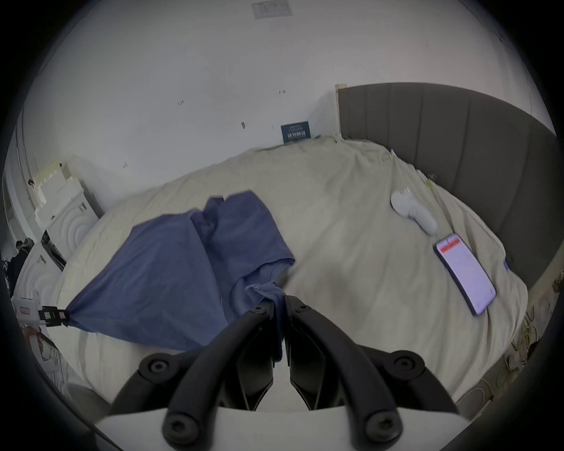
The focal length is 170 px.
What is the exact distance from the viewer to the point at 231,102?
0.785 m

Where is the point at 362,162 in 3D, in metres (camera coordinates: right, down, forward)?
(0.268, -0.213, 0.492)

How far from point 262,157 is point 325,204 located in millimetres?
516

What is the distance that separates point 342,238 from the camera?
0.295m

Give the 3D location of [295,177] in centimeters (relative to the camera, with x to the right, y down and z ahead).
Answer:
(4.0, -15.1, 50.3)

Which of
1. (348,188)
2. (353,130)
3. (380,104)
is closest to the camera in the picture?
(348,188)

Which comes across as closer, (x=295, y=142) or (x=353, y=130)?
(x=353, y=130)

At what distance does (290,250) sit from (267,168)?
0.420 meters

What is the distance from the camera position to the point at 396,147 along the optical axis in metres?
0.451

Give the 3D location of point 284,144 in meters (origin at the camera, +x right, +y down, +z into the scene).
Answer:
(0.011, -0.520, 0.981)

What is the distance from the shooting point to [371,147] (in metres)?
0.537

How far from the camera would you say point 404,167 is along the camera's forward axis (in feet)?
1.282

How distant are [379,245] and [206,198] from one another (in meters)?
0.527

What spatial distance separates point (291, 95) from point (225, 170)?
619mm

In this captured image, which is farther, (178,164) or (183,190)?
(178,164)

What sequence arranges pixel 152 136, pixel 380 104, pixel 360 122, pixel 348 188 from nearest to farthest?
pixel 348 188
pixel 380 104
pixel 360 122
pixel 152 136

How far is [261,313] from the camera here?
0.081 metres

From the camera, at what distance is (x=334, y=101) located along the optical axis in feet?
2.739

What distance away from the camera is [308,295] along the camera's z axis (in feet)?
0.769

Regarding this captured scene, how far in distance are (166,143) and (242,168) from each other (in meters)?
0.689

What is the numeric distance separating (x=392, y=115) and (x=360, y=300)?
0.586 meters

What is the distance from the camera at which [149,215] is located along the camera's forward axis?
556 millimetres

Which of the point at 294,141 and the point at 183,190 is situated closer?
the point at 183,190
